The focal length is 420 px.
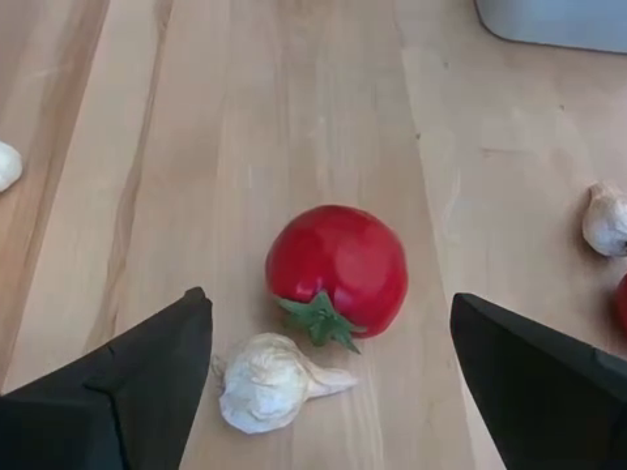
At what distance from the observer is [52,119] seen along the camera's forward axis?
0.880ft

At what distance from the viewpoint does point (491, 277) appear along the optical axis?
0.887 feet

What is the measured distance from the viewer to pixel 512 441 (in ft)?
0.278

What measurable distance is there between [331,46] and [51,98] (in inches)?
8.29

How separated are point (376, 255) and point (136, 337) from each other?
13.5cm

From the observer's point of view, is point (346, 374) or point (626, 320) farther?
point (626, 320)

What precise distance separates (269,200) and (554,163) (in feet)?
0.718

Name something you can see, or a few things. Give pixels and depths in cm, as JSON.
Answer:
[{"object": "garlic bulb", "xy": [265, 381], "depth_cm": 17.9}, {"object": "glossy red tomato", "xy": [337, 272], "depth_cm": 18.6}]

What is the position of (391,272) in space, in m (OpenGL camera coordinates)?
(0.036, -0.017, -0.197)

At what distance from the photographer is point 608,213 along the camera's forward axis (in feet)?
0.895

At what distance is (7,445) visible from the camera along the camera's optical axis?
0.126ft

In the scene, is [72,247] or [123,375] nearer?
[123,375]

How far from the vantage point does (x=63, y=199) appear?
0.245m

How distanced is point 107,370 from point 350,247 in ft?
0.453

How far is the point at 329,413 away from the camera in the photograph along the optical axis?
217 mm

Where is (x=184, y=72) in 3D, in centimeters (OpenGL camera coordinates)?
(-9.4, 11.9, -30.5)

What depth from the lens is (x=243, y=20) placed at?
34.1 cm

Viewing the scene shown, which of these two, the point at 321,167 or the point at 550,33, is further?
the point at 550,33
